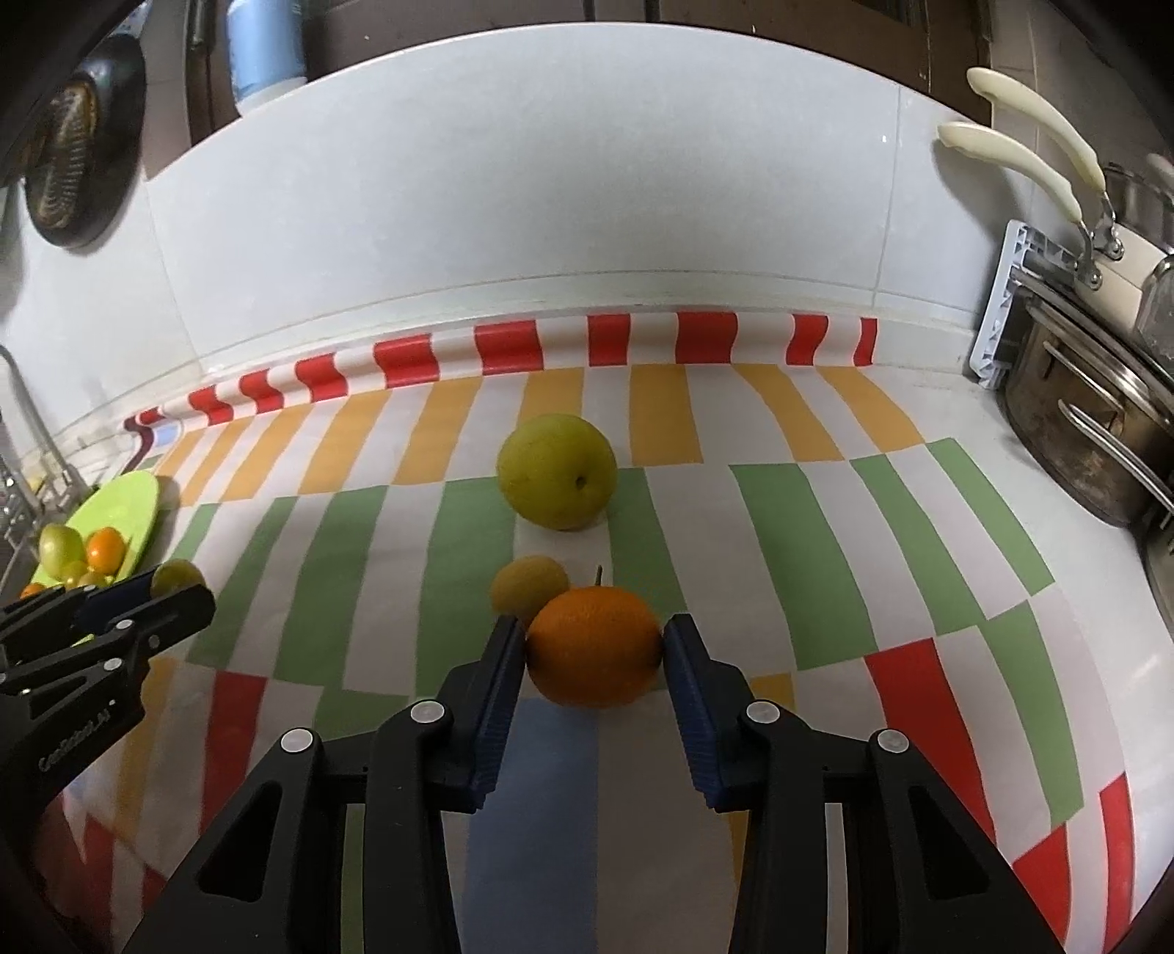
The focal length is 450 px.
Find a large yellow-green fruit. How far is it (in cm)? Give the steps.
Pixel: (556, 465)
Edge pixels: (516, 429), (599, 512)
Size in the image = sqrt((599 - 516)^2 + (512 - 429)^2) = 117 px
Actual size ≈ 4.9 cm
Depth = focal length * actual size / size in the image = 450 * 4.9 / 117 = 18.8 cm
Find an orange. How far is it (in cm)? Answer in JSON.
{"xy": [593, 643], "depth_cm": 11.4}
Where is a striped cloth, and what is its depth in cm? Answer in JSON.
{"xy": [841, 555], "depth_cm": 18.1}
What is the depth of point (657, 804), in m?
0.12
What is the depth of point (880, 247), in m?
0.26
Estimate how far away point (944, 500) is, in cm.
19.2
